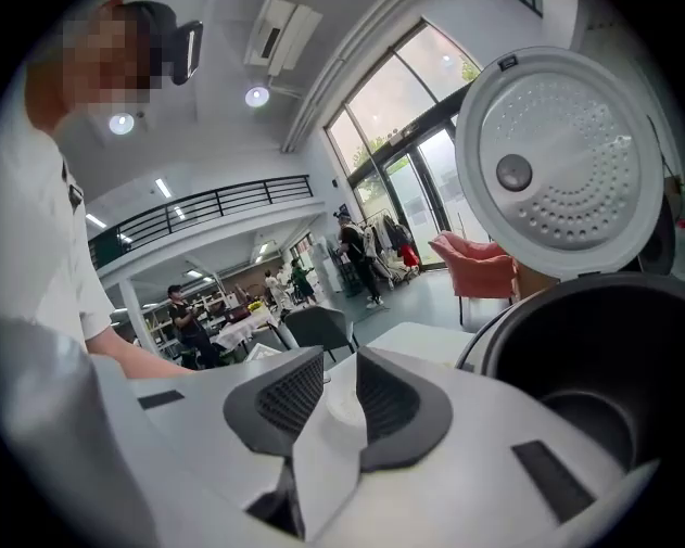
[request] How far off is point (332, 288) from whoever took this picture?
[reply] 5041 mm
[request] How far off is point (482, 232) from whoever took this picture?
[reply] 2119 mm
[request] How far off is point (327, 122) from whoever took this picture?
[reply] 3380 mm
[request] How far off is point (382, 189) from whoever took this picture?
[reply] 3238 mm
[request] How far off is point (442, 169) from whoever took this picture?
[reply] 2195 mm
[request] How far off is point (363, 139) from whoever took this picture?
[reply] 2962 mm
